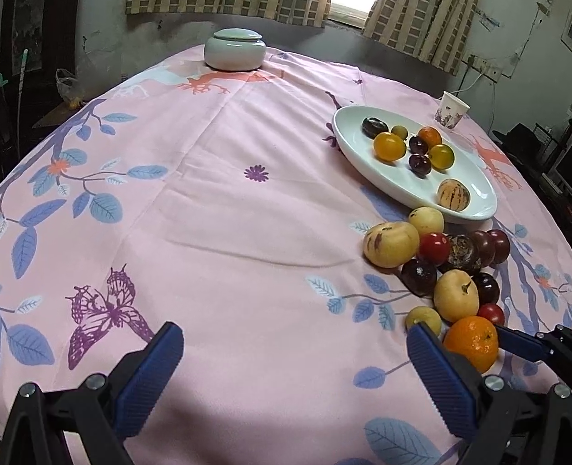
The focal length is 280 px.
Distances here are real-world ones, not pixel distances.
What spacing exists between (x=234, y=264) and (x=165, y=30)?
1.374 m

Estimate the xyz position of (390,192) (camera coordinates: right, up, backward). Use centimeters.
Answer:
(10.7, 4.2, -27.1)

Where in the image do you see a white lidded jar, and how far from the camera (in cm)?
[235, 48], 48.5 cm

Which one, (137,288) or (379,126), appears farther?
(379,126)

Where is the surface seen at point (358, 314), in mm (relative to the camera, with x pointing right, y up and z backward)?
(51, -57, -187)

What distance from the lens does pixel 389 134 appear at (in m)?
0.325

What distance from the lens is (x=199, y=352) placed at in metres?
0.144

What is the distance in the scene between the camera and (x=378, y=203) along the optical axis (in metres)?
0.282

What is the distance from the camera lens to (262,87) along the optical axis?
460mm

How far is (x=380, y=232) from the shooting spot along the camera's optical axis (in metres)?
0.207

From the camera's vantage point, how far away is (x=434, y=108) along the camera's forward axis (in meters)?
0.643

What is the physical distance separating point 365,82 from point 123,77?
4.111ft

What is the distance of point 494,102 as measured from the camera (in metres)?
1.067

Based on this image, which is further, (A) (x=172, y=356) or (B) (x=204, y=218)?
(B) (x=204, y=218)

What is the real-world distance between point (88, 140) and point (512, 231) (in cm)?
58.6

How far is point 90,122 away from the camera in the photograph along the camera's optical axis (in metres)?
0.276

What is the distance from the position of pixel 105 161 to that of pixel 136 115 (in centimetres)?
11.0

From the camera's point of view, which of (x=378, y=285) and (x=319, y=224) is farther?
(x=319, y=224)
